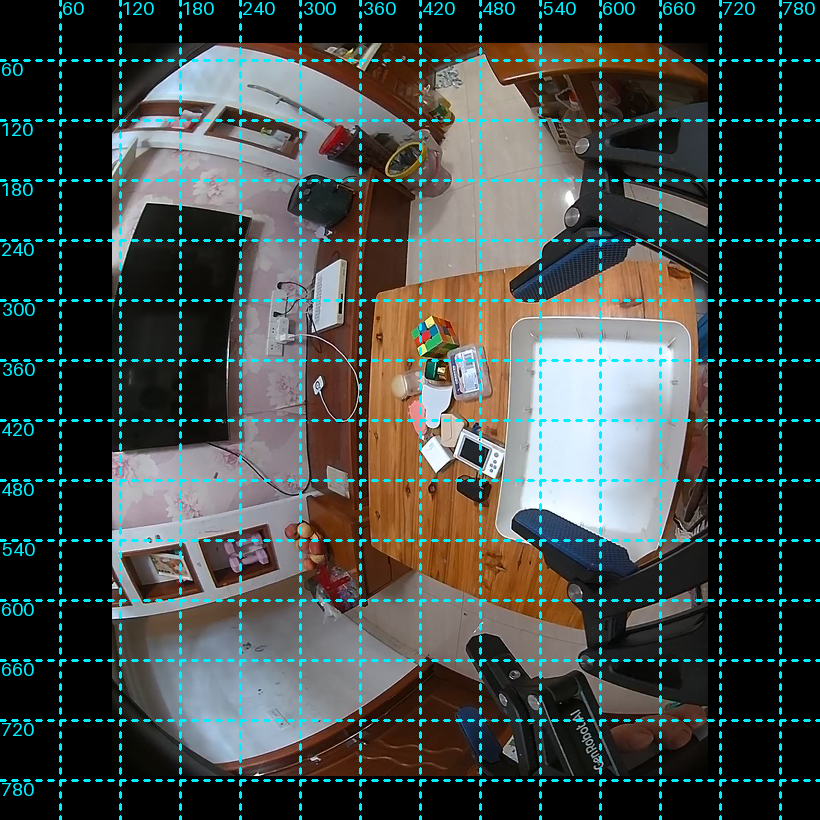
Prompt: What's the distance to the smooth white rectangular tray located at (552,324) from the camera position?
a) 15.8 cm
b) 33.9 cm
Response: b

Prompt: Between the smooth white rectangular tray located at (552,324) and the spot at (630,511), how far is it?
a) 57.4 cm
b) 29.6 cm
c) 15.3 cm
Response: b

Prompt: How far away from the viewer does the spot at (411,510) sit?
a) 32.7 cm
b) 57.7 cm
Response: b

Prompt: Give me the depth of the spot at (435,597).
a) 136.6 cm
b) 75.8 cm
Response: a

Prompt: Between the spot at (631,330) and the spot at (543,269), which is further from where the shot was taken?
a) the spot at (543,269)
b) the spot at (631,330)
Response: b

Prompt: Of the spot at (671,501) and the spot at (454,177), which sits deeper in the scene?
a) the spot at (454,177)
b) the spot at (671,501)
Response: a

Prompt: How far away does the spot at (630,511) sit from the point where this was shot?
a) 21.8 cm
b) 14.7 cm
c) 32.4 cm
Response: c

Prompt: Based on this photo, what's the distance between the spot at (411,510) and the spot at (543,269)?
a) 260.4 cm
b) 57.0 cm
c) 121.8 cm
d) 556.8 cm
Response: b

